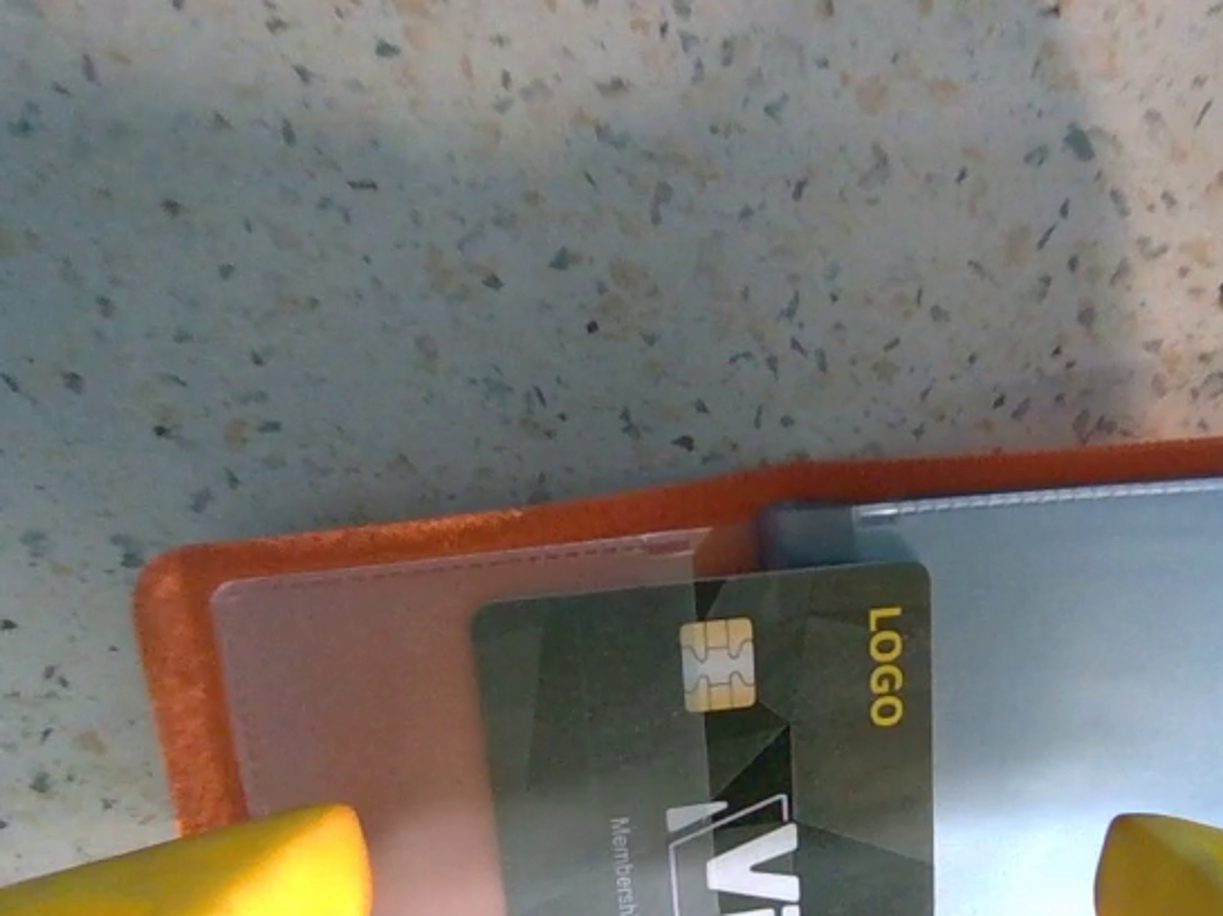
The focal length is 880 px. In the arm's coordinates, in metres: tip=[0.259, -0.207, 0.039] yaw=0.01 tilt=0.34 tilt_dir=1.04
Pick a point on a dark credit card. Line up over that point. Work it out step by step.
Dark credit card: at (710, 746)
Going straight down, the gripper lands at: (714, 809)
Offset right in the image ≈ 0.000 m
Offset up in the image ≈ 0.008 m
Image right, in the arm's axes = (cos(yaw), sin(yaw)) = (cos(0.01), sin(0.01)) = (1.000, 0.010)
Image up, in the arm's axes = (-sin(yaw), cos(yaw)) = (-0.010, 1.000)
Move = offset right * image right + offset up * image up = 0.000 * (1.000, 0.010) + 0.008 * (-0.010, 1.000) = (0.000, 0.008) m
Target = tip + move = (0.259, -0.207) + (0.000, 0.008) = (0.259, -0.199) m
Distance to move = sqrt(0.000^2 + 0.008^2) = 0.008 m
Already lined up (within 0.02 m)? 0.008 < 0.02, so yes
